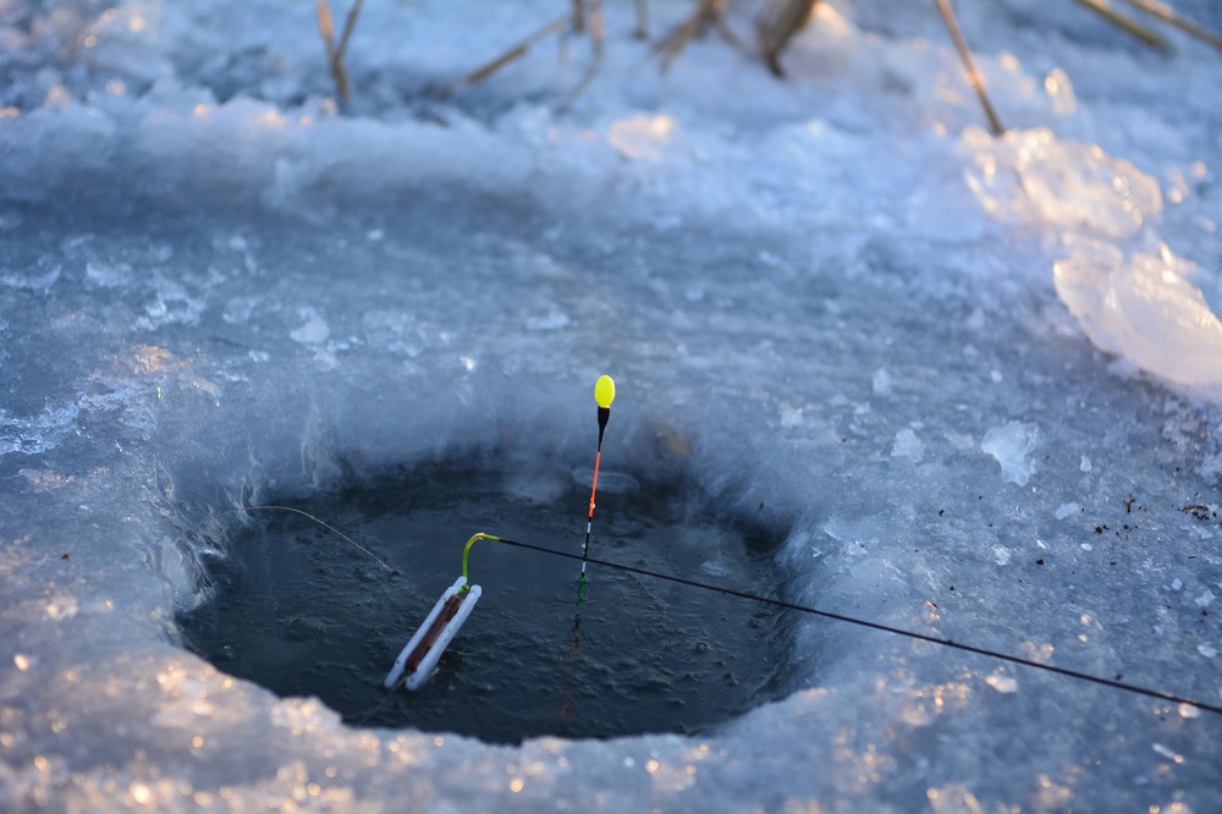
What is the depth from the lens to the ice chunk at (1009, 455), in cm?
266.6
